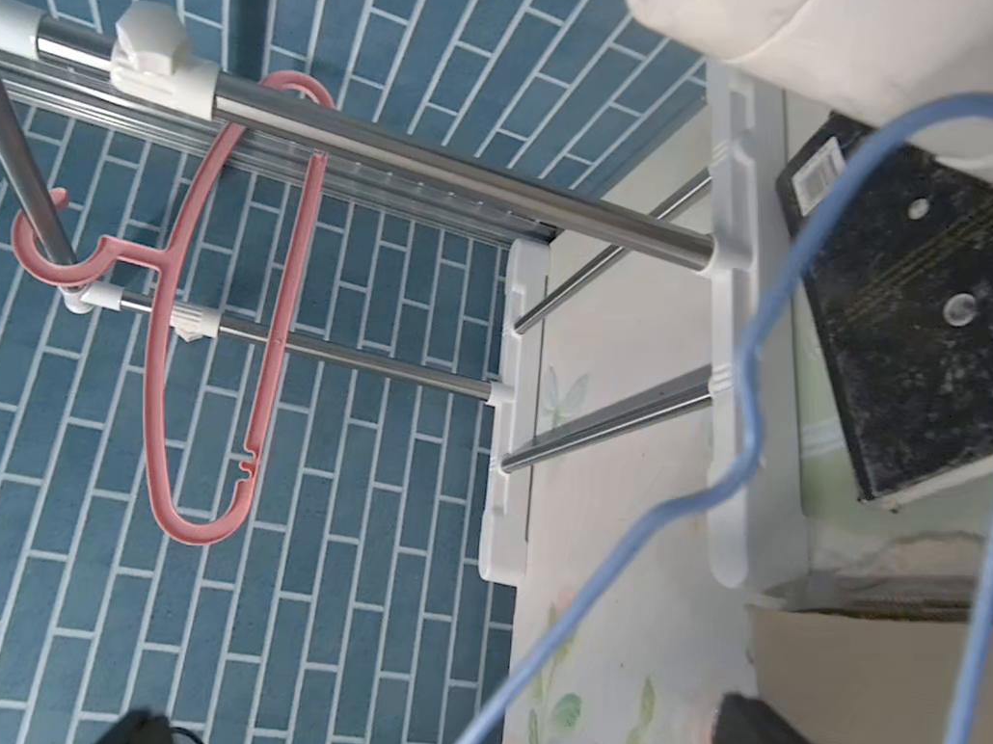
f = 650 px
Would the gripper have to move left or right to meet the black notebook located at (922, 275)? right
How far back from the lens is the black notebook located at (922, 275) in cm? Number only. 32.7
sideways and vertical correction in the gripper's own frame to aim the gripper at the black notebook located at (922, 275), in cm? right: 24.7, down: 2.3
